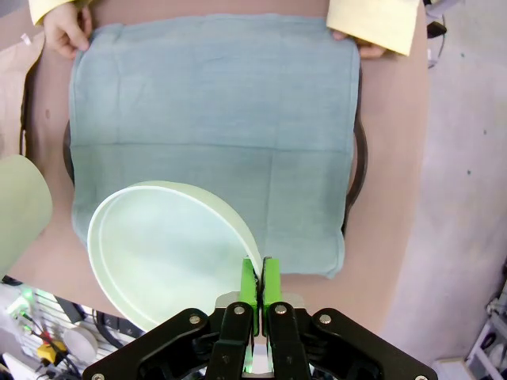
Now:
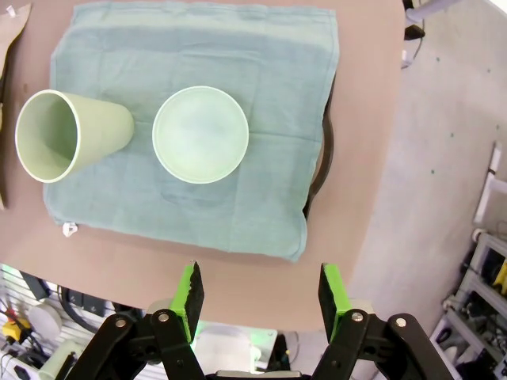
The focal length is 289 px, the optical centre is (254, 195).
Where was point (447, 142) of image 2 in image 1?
[481, 140]
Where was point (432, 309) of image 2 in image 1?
[475, 314]
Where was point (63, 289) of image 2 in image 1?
[98, 312]
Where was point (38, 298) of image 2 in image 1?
[73, 322]
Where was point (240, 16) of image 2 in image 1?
[256, 28]
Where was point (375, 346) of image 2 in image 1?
on the gripper
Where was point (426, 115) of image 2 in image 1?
[457, 115]
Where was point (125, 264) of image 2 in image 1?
hidden
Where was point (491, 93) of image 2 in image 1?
out of view
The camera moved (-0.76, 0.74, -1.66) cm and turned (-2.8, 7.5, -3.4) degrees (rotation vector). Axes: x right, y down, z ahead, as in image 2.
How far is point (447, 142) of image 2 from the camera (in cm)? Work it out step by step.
In image 1: (481, 140)
Lens distortion: too large to triangulate
Depth by eye ≈ 127.4 cm
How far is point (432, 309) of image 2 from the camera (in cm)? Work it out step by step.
In image 1: (475, 314)
Lens distortion: too large to triangulate
Depth by eye ≈ 155.8 cm
